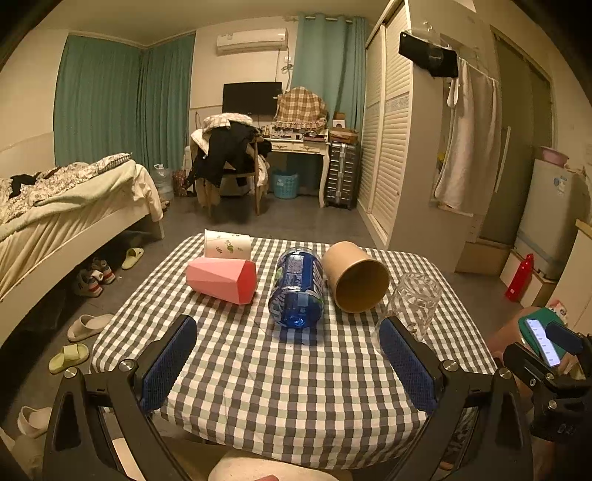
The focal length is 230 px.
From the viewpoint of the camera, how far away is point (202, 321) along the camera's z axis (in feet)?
0.950

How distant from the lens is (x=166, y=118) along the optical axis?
2.615 meters

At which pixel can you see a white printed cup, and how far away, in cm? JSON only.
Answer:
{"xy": [228, 244], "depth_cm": 38.1}

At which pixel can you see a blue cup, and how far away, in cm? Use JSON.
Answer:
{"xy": [296, 289], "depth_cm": 26.4}

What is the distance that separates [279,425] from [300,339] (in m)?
0.121

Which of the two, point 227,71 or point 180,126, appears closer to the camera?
point 227,71

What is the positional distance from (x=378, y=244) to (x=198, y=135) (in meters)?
1.697

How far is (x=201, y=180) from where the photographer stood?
197.7 cm

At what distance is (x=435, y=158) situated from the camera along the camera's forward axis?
1054 millimetres

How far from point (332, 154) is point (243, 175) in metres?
0.969

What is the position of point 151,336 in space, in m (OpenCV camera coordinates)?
(-0.183, 0.112, 0.251)

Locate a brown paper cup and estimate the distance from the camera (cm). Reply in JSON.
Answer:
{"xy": [356, 276], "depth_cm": 35.3}

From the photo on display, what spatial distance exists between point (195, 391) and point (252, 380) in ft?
0.211

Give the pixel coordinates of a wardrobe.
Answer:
[400, 148]

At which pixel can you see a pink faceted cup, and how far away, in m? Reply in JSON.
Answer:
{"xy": [222, 279], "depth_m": 0.298}

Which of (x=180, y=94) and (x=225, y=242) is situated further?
(x=180, y=94)

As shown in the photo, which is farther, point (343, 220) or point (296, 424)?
point (343, 220)

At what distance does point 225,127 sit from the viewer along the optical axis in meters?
1.468

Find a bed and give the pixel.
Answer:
(56, 207)

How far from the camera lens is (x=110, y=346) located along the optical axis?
217mm

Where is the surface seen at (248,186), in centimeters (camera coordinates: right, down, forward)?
(-46.8, -78.2, 256.1)

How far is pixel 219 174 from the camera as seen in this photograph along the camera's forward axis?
1690 mm

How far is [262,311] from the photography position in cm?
31.9
